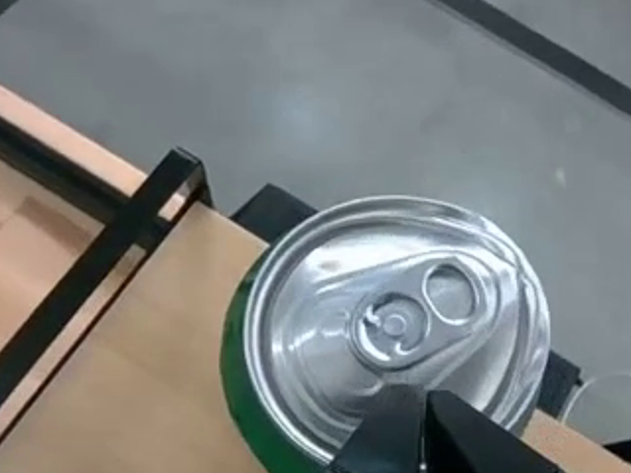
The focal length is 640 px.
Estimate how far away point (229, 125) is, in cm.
139.6
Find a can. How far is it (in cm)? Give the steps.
Pixel: (391, 296)
Edges: (221, 374), (541, 288)
Apparent size = sqrt((541 - 221)^2 + (374 - 288)^2) = 331 px
Physical size ≈ 6.1 cm
Depth = focal length * physical size / apparent size = 640 * 6.1 / 331 = 11.8 cm
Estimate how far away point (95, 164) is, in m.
0.40
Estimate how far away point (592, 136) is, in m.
1.48
